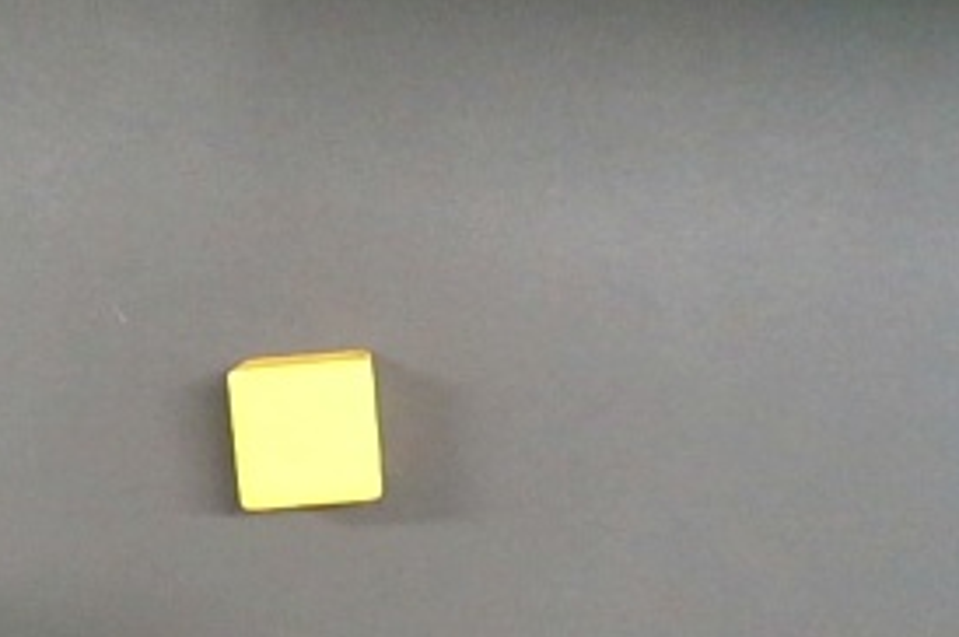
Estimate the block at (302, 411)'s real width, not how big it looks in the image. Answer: ~50 mm
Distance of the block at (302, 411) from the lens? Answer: ~469 mm
